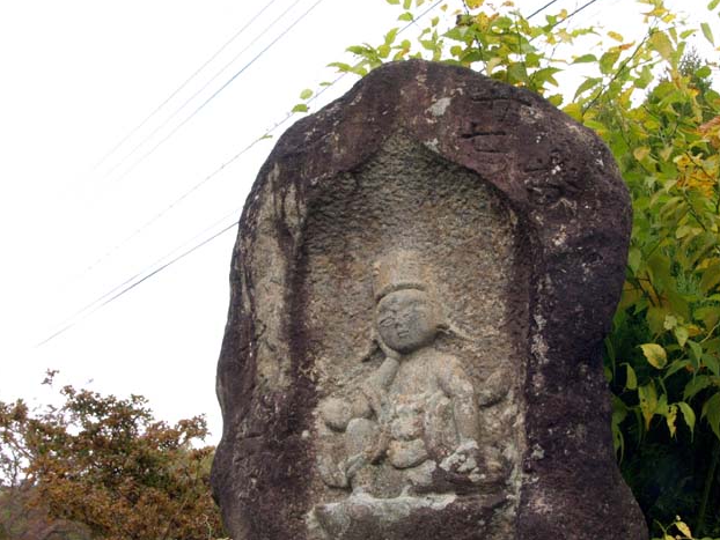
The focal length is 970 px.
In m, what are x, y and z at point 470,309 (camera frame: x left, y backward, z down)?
(-0.49, -4.25, 0.17)

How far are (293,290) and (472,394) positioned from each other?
964mm

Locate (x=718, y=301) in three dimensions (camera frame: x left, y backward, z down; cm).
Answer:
(-168, -451, 15)

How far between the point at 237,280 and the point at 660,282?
194 cm

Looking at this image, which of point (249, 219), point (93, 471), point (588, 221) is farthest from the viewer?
point (93, 471)

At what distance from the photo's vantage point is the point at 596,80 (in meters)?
4.86

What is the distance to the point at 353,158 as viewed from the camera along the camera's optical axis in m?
4.30

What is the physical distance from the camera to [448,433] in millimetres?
4010

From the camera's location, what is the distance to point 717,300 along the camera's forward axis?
4416 mm

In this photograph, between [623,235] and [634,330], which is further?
[634,330]

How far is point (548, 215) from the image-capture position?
386cm

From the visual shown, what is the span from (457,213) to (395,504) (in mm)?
1299

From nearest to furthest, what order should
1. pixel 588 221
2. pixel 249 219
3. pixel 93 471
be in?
pixel 588 221, pixel 249 219, pixel 93 471

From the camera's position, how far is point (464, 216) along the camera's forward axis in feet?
14.0

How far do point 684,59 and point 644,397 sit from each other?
310 cm

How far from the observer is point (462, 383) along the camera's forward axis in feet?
13.4

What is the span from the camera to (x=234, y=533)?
4.23 metres

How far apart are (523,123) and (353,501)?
1703mm

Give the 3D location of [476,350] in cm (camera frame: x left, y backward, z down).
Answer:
(-51, -420, 35)

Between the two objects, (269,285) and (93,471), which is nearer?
(269,285)

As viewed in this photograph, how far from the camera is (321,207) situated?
4410mm

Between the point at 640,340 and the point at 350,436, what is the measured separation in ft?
5.41
